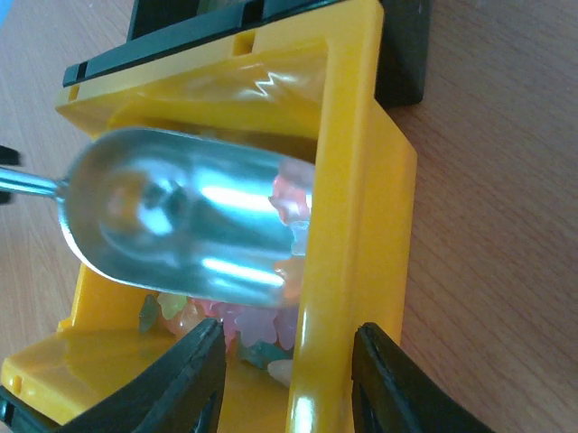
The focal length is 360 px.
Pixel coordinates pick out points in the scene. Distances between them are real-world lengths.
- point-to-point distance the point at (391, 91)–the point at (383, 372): 10 cm
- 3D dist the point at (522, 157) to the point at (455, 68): 4 cm
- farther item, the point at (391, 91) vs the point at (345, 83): the point at (391, 91)
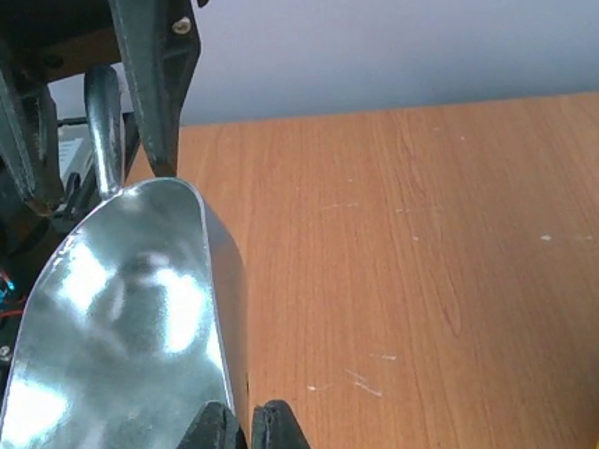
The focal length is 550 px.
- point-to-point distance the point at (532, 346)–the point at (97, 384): 36 cm
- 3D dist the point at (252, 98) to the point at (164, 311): 60 cm
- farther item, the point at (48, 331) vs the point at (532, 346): the point at (532, 346)
